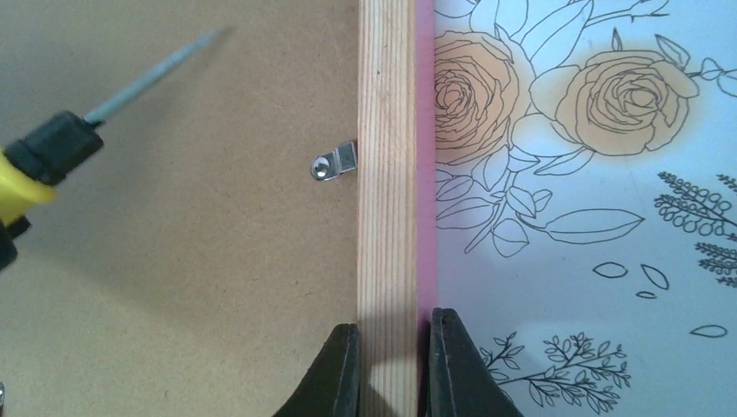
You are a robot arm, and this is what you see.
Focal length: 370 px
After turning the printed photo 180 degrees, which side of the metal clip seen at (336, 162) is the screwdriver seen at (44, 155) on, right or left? right
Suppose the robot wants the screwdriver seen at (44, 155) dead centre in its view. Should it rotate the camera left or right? left
